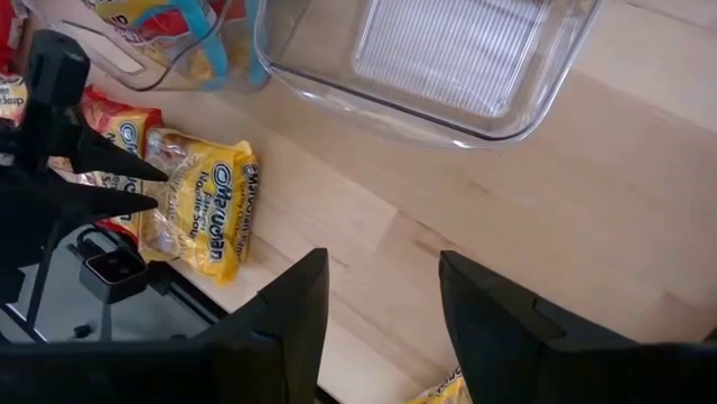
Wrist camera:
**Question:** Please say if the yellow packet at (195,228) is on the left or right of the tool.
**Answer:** left

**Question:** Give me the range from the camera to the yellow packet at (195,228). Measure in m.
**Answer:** 0.332

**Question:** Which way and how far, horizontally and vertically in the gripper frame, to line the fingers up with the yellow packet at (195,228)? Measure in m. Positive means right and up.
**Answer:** [-0.156, -0.084]

